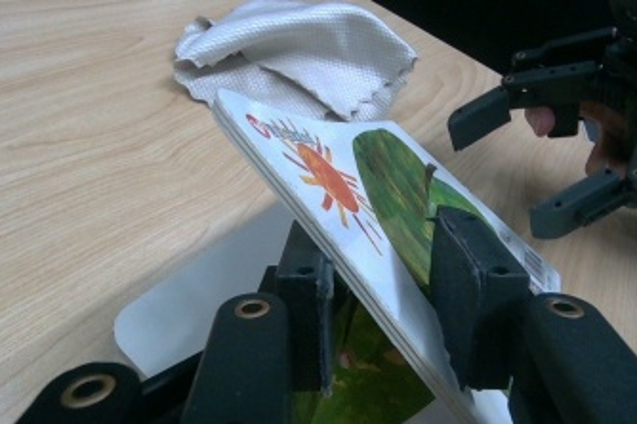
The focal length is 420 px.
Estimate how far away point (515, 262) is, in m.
0.079
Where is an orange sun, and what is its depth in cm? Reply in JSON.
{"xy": [338, 184], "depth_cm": 11.3}
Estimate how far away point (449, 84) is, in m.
0.387
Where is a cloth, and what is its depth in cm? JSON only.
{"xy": [313, 58], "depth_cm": 29.6}
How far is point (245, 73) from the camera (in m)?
0.282
